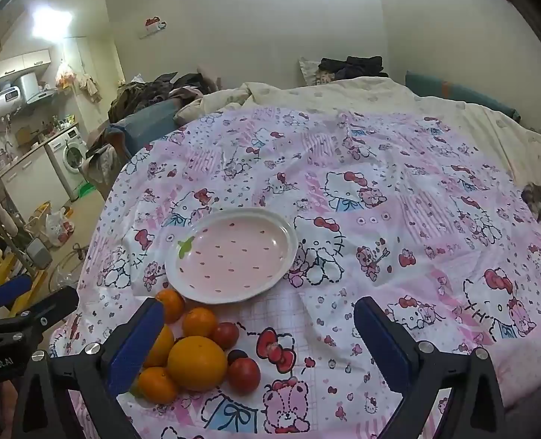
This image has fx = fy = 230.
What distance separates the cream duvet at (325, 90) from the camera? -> 1.183m
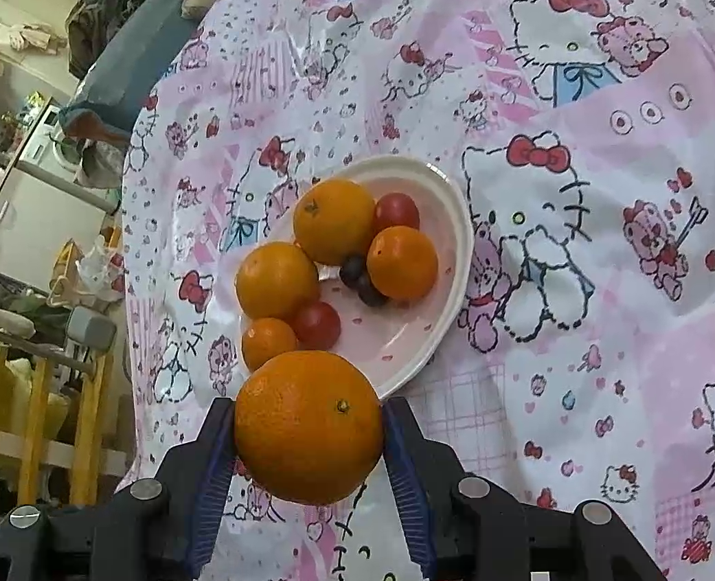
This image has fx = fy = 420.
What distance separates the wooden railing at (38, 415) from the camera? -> 1.268m
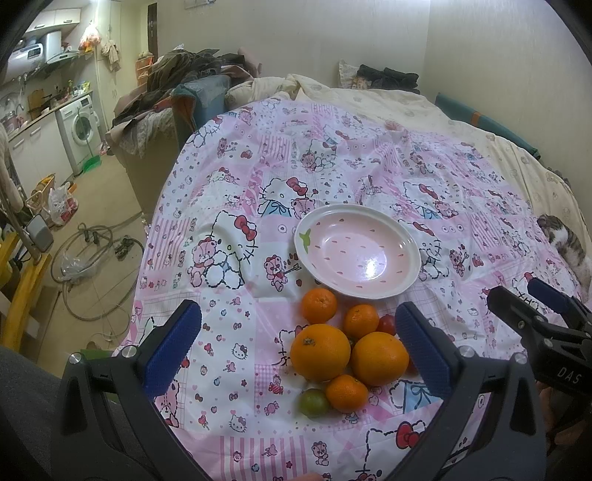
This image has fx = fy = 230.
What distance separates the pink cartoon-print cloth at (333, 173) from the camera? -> 0.486m
